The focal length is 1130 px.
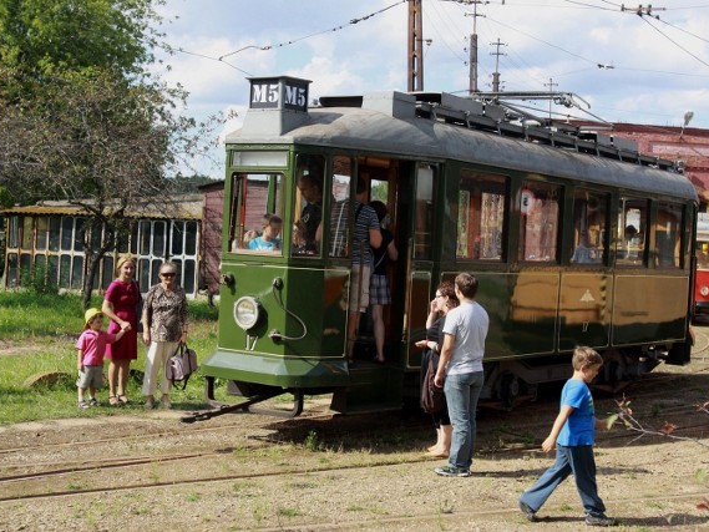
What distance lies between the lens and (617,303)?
14.7 meters

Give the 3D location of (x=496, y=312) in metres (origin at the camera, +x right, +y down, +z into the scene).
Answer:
(1.52, 0.49, 12.04)

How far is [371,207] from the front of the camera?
1075 cm

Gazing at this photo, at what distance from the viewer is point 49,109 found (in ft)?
94.0

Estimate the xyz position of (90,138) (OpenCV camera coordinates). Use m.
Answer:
(-5.68, -2.74, 24.30)

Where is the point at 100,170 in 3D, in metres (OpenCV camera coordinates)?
(-5.38, -2.03, 23.89)

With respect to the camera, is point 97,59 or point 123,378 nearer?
point 123,378

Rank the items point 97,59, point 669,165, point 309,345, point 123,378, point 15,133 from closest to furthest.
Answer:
point 309,345, point 123,378, point 669,165, point 15,133, point 97,59

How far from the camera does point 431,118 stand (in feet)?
38.1

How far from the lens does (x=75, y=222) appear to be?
105ft

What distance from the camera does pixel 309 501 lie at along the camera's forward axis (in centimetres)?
820

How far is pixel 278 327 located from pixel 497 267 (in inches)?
115

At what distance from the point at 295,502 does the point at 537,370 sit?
18.9 feet

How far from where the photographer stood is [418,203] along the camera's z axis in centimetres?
1093

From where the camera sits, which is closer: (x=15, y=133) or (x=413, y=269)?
(x=413, y=269)

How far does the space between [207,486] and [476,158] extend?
187 inches

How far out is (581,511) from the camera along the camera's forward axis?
8.36 meters

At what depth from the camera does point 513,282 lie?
1233cm

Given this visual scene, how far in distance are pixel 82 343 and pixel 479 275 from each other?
424 centimetres

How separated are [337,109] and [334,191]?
1205 millimetres

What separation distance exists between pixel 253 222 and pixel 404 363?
197 cm

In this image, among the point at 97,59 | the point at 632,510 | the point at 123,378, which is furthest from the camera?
the point at 97,59
